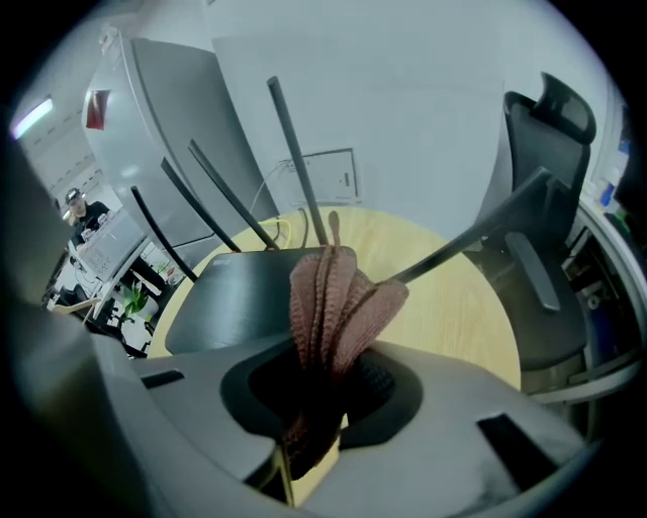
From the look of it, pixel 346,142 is 43.0 cm from the camera.
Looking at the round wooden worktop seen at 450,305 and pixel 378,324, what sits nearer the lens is pixel 378,324.
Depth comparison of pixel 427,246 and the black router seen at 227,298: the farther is pixel 427,246.
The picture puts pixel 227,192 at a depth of 17.3 cm.
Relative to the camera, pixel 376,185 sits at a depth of 51.6 cm.
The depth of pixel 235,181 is 61.4 cm.
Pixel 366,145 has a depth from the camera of 42.0 cm.
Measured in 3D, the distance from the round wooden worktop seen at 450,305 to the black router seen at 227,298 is 28.0 cm.
